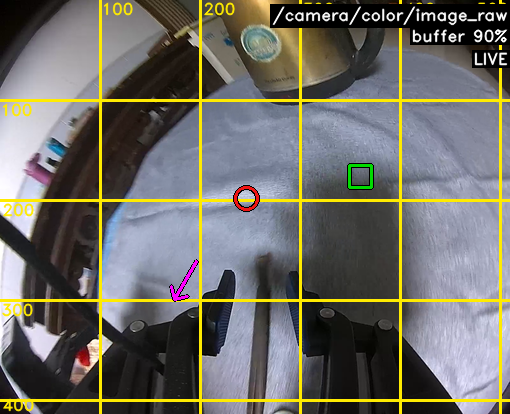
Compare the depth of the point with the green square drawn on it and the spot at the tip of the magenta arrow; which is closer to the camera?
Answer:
point with the green square drawn on it
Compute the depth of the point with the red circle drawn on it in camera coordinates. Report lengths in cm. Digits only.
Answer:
19.0
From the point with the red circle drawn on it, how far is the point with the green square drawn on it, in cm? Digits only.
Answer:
10.7
